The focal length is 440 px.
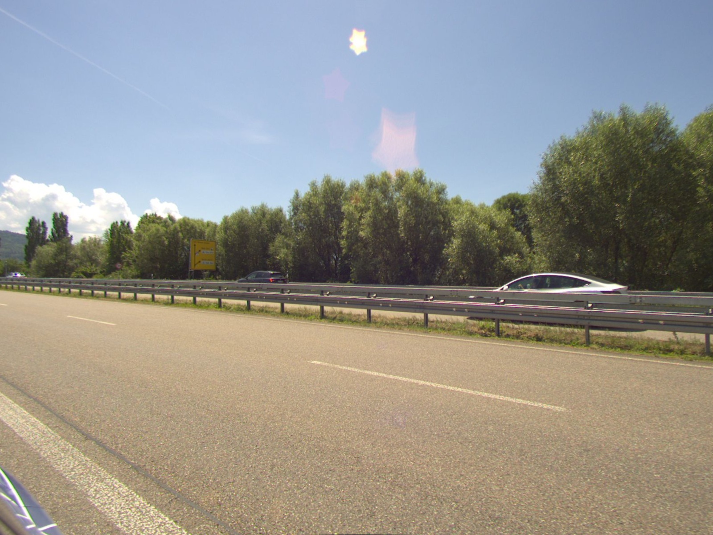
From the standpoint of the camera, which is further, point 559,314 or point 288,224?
point 288,224

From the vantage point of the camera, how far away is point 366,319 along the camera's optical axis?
1374 cm

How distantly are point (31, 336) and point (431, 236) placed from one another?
982 inches

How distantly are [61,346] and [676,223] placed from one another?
27.6m

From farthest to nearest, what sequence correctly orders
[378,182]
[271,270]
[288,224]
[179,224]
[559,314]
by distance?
[179,224] > [271,270] > [288,224] > [378,182] > [559,314]

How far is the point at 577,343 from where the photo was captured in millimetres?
8733

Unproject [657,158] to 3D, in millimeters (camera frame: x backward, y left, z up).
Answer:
(-24693, -16910, 5974)

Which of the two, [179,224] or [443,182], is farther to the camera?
[179,224]

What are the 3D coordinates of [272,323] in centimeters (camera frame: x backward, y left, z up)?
(-1301, 244, -157)

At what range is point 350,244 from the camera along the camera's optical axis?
113 ft

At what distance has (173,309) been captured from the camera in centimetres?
1835

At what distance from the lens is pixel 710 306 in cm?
813

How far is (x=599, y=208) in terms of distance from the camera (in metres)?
24.9

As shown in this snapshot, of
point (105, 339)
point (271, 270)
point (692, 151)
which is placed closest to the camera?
point (105, 339)

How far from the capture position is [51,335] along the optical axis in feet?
35.4

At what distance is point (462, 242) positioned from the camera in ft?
97.0

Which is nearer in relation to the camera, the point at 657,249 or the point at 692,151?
the point at 692,151

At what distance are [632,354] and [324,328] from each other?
6941mm

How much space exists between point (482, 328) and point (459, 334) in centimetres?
128

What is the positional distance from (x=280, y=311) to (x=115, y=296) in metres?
15.9

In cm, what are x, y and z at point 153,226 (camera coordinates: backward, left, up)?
(-6267, 2833, 559)

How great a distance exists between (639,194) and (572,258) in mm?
7703

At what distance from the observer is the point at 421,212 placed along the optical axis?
3084 cm
